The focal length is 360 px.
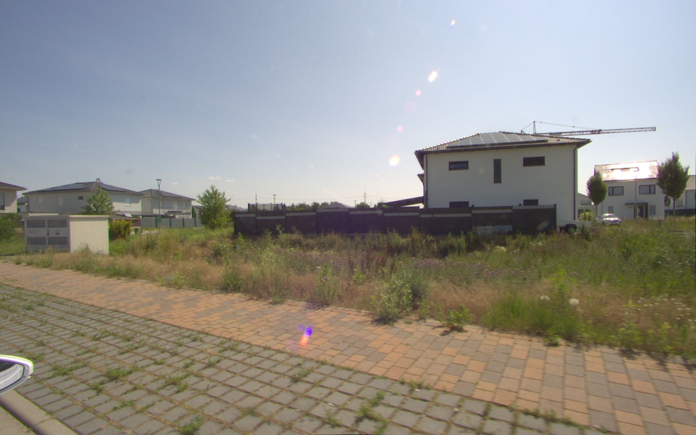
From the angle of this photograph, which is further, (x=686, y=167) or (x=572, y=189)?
(x=686, y=167)

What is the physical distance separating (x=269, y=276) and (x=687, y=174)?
34480mm

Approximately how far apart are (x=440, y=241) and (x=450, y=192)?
6.48m

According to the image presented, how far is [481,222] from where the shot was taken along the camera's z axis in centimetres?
2355

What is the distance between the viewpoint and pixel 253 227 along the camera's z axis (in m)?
28.1

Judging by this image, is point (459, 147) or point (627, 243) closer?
point (627, 243)

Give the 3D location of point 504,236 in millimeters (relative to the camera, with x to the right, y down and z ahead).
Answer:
(9975, 753, 22726)

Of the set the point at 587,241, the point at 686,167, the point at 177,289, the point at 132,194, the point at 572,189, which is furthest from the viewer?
the point at 132,194

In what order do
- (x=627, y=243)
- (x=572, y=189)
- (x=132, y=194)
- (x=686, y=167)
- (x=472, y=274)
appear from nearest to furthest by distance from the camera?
(x=472, y=274)
(x=627, y=243)
(x=572, y=189)
(x=686, y=167)
(x=132, y=194)

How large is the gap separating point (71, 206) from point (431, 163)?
53756 mm

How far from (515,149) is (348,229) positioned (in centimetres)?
1350

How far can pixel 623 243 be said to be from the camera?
15.6 m

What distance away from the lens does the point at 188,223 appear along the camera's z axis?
52371 millimetres

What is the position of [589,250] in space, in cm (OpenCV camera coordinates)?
(1114, 117, 1641)

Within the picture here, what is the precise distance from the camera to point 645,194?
2021 inches

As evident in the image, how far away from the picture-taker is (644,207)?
5126 centimetres

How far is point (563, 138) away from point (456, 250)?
12.6 m

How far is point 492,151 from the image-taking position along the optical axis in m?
26.6

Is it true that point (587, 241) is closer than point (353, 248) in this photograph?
Yes

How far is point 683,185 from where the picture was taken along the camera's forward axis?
27403mm

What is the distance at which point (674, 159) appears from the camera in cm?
2777

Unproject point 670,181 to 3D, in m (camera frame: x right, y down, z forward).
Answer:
(25.01, -3.21, 27.62)

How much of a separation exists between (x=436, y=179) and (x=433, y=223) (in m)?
4.82
